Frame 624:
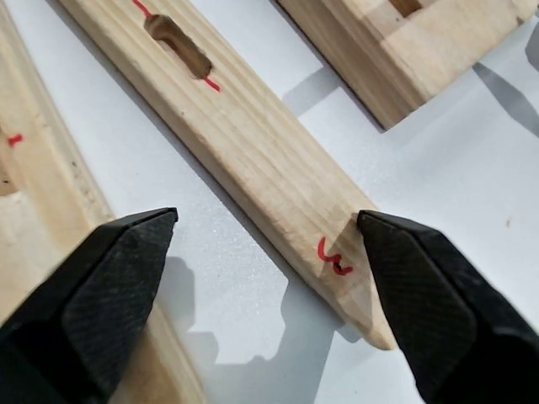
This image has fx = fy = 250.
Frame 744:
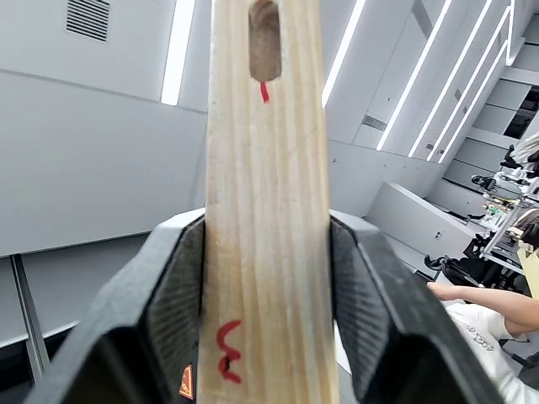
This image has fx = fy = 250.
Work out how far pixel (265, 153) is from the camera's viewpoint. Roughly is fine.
~8 centimeters
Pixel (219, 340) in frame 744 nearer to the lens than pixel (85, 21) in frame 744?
yes
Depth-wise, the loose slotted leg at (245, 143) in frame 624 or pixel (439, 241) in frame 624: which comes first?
pixel (439, 241) in frame 624
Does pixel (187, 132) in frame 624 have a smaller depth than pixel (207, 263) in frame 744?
no
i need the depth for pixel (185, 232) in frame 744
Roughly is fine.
~7 centimeters
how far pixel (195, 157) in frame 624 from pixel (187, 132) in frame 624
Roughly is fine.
~1 centimeter
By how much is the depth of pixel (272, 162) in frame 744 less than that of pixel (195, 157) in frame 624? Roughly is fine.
3 centimeters
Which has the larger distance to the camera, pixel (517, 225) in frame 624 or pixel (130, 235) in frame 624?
pixel (517, 225) in frame 624
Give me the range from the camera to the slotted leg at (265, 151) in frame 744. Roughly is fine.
~8 centimeters
